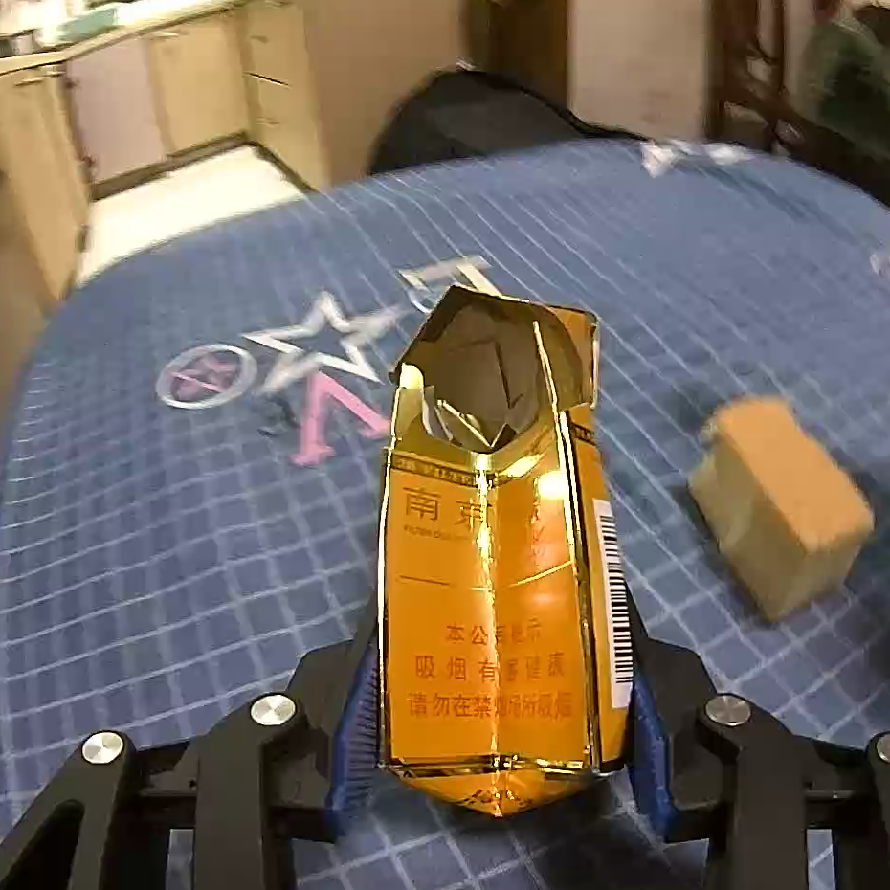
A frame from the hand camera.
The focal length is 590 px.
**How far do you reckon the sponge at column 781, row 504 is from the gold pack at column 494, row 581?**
Roughly 6.8cm.

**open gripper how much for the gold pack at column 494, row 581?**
Roughly 4.0cm.

